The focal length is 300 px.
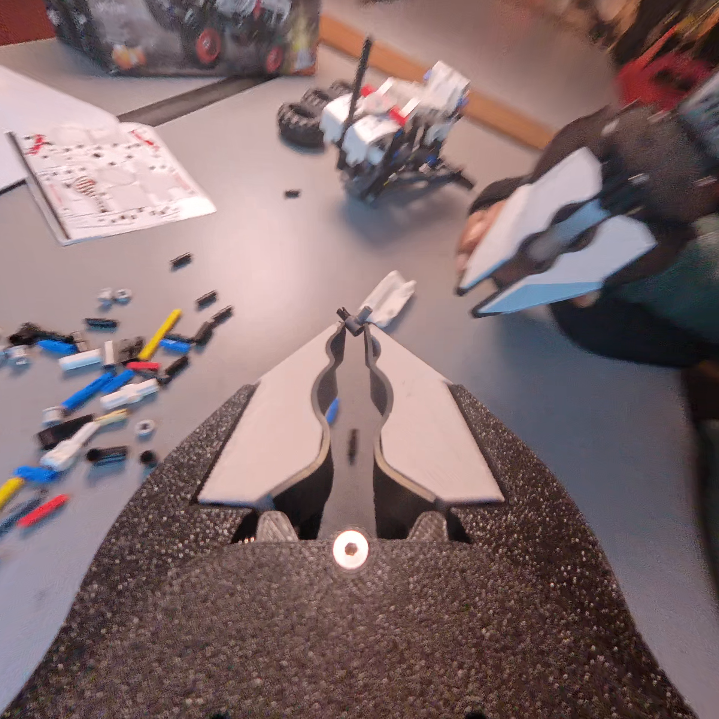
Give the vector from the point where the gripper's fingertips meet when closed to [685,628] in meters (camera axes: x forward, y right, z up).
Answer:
(0.029, 0.196, -0.176)

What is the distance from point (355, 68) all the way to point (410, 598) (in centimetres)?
68.6

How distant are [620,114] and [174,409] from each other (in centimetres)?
29.6

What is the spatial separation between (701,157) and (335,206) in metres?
0.257

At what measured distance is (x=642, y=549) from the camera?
0.201 meters

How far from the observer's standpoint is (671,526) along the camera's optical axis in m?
0.216

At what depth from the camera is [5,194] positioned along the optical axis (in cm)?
21.6

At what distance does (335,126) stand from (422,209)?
129 mm

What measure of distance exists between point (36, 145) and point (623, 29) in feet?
12.135

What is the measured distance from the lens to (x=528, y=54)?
0.718 metres

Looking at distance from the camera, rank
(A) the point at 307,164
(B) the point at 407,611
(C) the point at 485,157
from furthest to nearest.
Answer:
1. (C) the point at 485,157
2. (A) the point at 307,164
3. (B) the point at 407,611

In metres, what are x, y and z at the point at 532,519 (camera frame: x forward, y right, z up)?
(0.061, 0.035, -0.032)

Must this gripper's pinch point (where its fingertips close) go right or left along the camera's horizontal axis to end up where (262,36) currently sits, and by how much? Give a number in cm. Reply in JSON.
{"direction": "left", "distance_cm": 11.9}

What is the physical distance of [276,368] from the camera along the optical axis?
0.340ft

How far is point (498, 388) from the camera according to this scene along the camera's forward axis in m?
0.240

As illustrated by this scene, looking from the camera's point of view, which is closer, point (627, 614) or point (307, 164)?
point (627, 614)

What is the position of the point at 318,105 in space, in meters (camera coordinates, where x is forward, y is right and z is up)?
(0.354, -0.048, 0.298)

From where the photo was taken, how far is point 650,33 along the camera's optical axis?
7.177ft

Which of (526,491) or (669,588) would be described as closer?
(526,491)

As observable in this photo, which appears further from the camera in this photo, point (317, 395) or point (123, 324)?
point (123, 324)

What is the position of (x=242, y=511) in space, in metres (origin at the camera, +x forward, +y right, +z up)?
(0.062, -0.024, -0.031)

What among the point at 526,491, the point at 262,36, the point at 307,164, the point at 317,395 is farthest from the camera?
the point at 262,36

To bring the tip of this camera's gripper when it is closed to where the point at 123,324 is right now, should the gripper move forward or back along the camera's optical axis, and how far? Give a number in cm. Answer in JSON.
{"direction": "forward", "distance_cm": 3.7}

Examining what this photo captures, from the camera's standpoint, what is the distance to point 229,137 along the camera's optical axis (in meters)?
0.318

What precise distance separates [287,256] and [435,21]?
2.590 feet

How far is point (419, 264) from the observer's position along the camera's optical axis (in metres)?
0.292

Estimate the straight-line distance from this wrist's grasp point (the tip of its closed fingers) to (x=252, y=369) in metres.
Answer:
0.085
